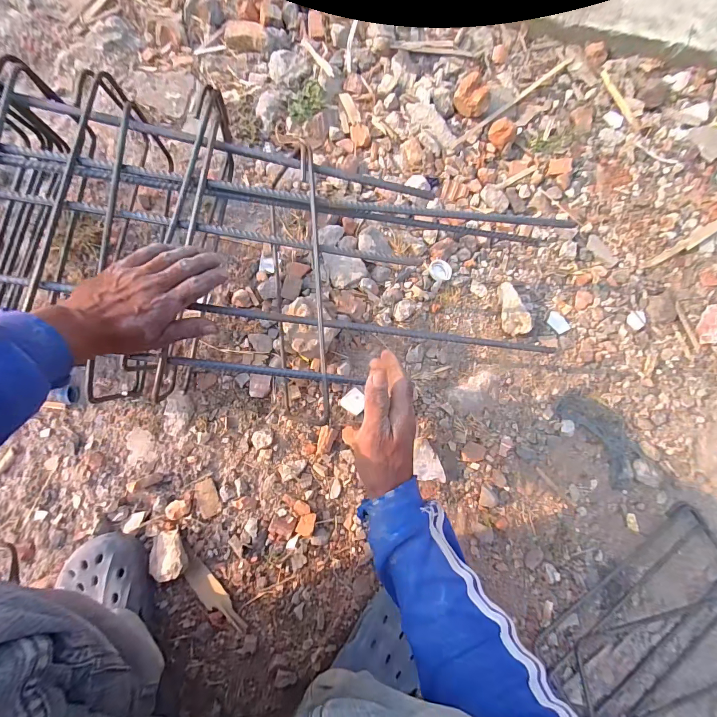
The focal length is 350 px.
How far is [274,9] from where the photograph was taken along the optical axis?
0.653 metres

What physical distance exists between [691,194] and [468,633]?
0.883m

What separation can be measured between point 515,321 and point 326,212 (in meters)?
0.375

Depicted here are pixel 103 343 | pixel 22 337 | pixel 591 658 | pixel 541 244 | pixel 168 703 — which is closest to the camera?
pixel 22 337

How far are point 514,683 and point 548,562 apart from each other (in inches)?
12.76

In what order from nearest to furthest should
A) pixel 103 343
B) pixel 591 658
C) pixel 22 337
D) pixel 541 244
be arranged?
pixel 22 337
pixel 103 343
pixel 591 658
pixel 541 244

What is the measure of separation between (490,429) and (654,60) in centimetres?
82.8

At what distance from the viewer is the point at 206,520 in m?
0.486

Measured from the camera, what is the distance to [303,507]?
19.86 inches

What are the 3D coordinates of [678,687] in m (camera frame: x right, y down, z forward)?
(0.468, 0.482, 0.505)

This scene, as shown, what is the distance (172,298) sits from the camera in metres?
0.353

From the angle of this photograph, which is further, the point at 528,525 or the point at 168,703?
the point at 528,525

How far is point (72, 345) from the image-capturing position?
30.7 centimetres

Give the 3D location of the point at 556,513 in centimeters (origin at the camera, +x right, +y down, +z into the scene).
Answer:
(31.7, 24.7, 55.2)

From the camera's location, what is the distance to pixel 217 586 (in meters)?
0.467

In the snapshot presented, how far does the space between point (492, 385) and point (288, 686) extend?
1.658 feet

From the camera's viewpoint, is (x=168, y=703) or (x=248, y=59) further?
(x=248, y=59)

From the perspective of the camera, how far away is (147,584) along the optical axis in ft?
1.450

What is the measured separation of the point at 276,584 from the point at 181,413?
0.277 m

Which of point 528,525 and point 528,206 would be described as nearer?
point 528,525

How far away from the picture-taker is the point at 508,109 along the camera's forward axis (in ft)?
2.191

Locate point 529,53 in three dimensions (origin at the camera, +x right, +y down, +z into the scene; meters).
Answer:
(0.340, -0.606, 0.688)

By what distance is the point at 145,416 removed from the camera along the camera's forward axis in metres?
0.507
